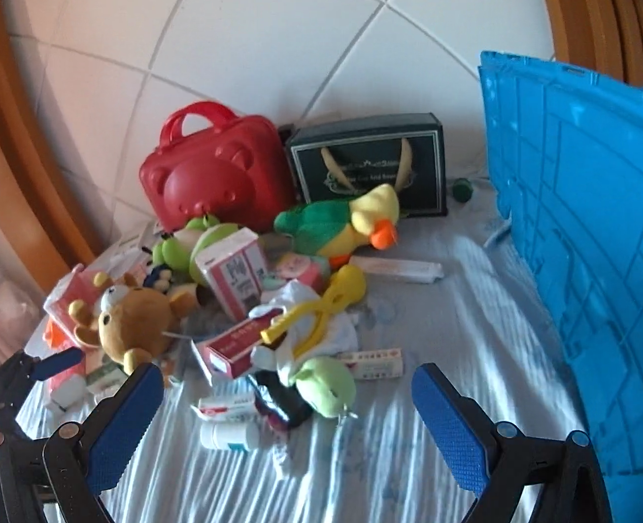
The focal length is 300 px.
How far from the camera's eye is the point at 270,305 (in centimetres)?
34.8

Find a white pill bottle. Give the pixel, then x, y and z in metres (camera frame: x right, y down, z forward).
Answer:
(229, 434), at (-0.092, 0.180, 0.268)

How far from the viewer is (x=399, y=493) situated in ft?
0.710

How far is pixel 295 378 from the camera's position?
0.919 ft

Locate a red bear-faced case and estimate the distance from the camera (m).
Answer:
(215, 176), 0.513 m

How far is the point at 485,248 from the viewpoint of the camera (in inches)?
17.49

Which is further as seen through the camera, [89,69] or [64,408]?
[89,69]

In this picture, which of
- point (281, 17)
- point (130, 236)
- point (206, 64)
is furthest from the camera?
point (130, 236)

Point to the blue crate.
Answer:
[589, 235]

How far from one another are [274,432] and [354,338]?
0.480ft

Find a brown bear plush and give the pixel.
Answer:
(136, 319)

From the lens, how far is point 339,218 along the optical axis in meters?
0.432

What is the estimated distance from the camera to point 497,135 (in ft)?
1.121

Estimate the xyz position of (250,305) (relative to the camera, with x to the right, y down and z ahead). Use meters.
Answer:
(-0.104, 0.065, 0.434)

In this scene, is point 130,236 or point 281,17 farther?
point 130,236

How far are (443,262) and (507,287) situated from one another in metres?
0.112

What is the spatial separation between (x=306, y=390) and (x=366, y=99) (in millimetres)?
640

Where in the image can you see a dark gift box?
(372, 166)

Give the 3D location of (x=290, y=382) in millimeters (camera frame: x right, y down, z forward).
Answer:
(-29, 120, 284)

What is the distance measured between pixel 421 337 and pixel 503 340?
0.108 m

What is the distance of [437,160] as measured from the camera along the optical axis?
1.584 feet

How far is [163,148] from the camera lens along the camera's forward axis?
0.513 m
